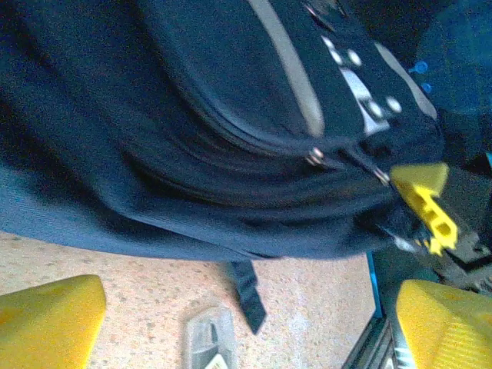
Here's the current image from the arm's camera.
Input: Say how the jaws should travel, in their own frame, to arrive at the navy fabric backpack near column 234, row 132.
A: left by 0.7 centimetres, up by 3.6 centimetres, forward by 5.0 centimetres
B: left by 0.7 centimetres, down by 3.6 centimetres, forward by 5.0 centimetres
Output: A
